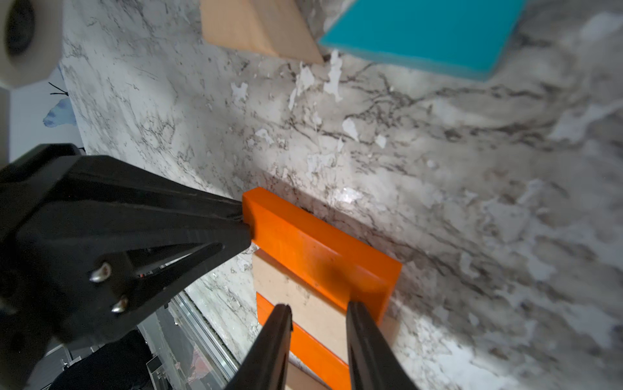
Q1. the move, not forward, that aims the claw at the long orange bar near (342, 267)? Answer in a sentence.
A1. The gripper is lined up with the long orange bar near (342, 267) once it moves 0.012 meters to the right and 0.022 meters up.

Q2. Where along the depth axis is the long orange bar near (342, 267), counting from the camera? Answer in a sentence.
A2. The picture puts the long orange bar near (342, 267) at a depth of 0.091 meters.

